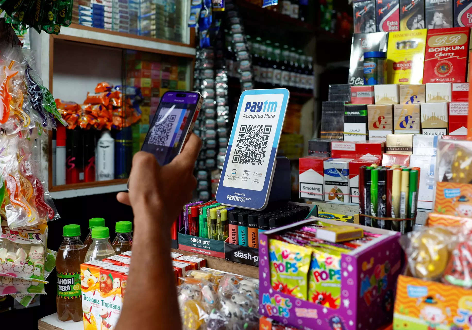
Q: What's the actual width across the smartphone seen at column 172, row 124? Tell me briefly.
A: Best guess: 6.7 centimetres.
Q: Tell me the distance between the smartphone seen at column 172, row 124 and the plastic bottle seen at column 70, row 274. Tell me briefly.
A: My estimate is 34.5 centimetres.
Q: what length is the plastic bottle seen at column 70, row 274
Tell me briefly.
A: It comes to about 17.8 centimetres.
Q: between the smartphone seen at column 172, row 124 and the green snack packet seen at column 325, row 277 which is further from camera
Tell me briefly.
A: My answer is the smartphone.
Q: What is the real-world size of the green snack packet seen at column 325, row 277 at its longest? Tell me briefly.
A: around 8.2 centimetres
Q: Find the distance between the plastic bottle seen at column 70, row 274 and the camera. Tell me briefly.
A: Roughly 116.9 centimetres.
